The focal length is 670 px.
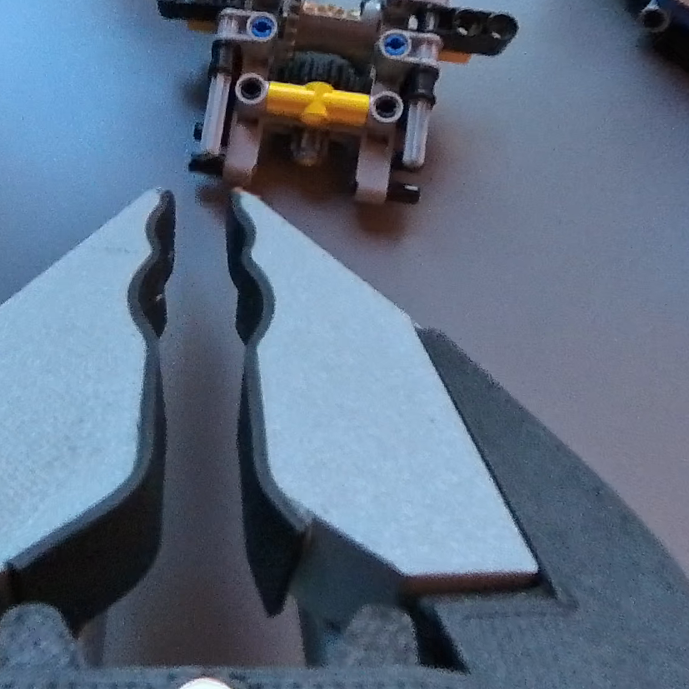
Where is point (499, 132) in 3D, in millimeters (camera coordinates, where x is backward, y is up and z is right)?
(-185, 58, 39)

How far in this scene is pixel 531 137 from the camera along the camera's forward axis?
18.6 cm

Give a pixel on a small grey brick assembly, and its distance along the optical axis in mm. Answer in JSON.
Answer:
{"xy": [321, 52], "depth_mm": 162}

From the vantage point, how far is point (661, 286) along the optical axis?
0.182 m

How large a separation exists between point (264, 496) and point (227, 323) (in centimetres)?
9.1

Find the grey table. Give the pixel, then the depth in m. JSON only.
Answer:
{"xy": [616, 328], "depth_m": 0.177}

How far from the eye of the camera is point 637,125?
0.630 ft

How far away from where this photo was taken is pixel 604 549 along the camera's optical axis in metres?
0.077

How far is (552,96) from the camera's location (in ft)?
0.625

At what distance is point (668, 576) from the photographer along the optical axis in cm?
7.5

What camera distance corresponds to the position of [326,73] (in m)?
0.158

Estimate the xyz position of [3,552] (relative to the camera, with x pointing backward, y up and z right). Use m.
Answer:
(-0.063, -0.020, -0.033)

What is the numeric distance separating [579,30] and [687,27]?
2.5 cm

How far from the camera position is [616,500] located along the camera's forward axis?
8.2 cm
